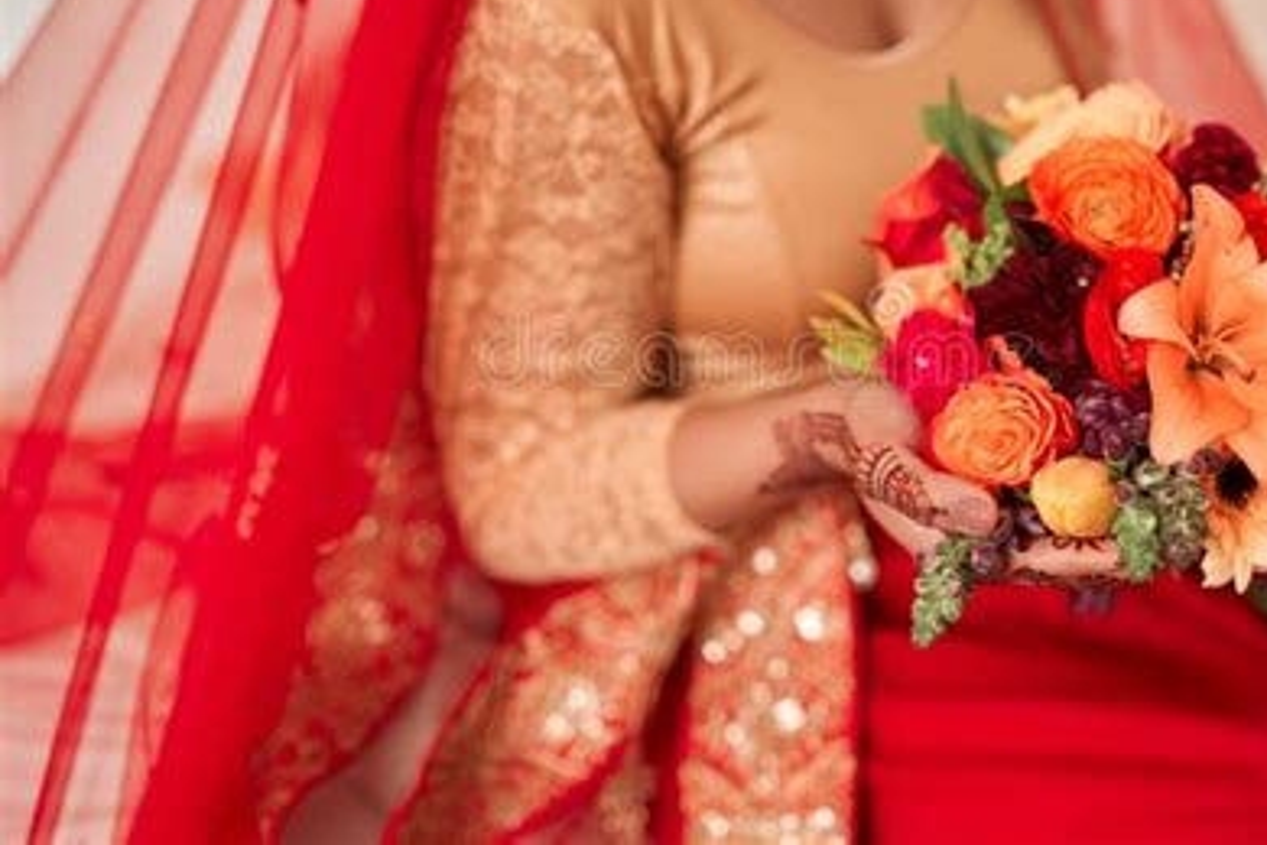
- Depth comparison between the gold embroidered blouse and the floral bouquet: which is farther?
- the gold embroidered blouse
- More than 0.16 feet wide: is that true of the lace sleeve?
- yes
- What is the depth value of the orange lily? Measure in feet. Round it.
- 4 feet
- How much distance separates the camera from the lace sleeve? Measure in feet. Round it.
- 5 feet
